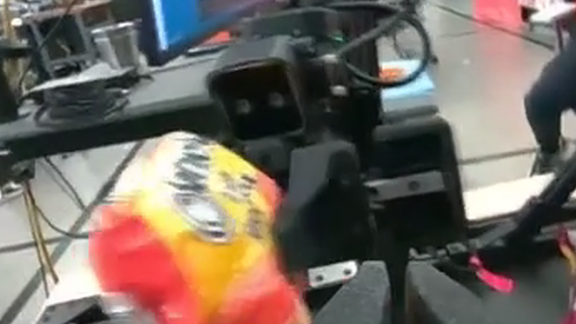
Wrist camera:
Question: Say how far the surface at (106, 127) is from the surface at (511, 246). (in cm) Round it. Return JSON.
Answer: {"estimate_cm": 68}

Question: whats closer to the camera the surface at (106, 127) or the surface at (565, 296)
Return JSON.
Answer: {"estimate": "surface at (565, 296)"}

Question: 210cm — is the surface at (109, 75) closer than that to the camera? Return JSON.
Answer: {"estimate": true}

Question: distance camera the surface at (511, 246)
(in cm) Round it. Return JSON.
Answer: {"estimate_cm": 53}

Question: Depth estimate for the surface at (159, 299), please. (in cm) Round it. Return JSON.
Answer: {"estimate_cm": 16}

